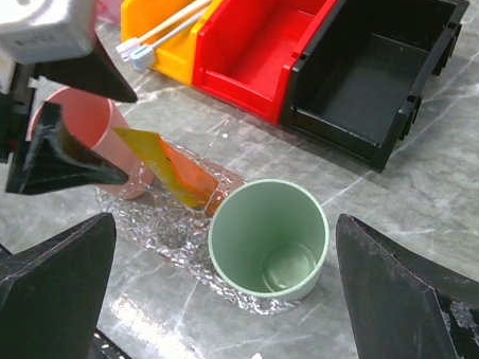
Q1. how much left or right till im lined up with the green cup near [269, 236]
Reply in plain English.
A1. Probably 3.5 cm right.

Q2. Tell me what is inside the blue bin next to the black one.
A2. The bin next to the black one is red, not blue, and it looks empty.

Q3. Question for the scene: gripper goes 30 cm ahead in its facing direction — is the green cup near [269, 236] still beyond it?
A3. No.

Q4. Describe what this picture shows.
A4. A gripper's dark fingers frame a grey marbled surface holding a green cup, a pink cup, a shiny silver wrapper-like item and yellow, red and black bins, with another gripper reaching in from the left.

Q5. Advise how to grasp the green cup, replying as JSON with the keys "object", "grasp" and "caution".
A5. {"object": "green cup", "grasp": "close the fingers gently on opposite sides of the cup or pinch its rim", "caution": "avoid squeezing hard or tipping it over"}

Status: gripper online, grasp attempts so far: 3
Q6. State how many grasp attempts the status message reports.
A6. 3 grasp attempts

